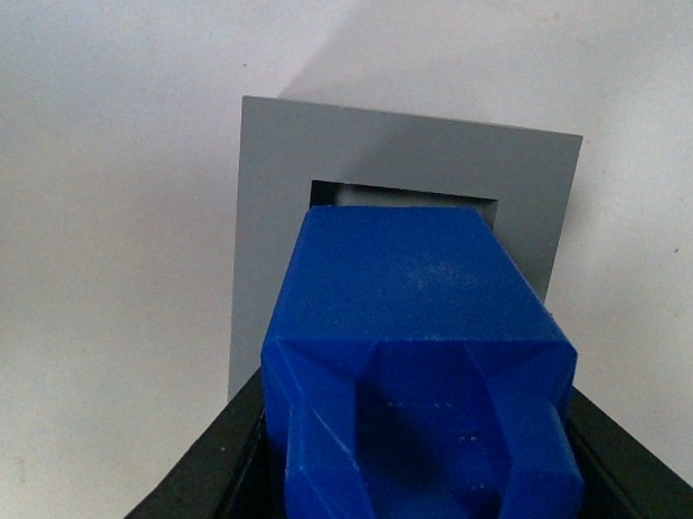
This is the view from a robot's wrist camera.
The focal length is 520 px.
Q: Range to the surface at (110, 188)?
A: 0.219 meters
Q: Range to the surface at (270, 168)?
A: 0.138 meters
Q: Range to the surface at (477, 189)?
A: 0.139 meters
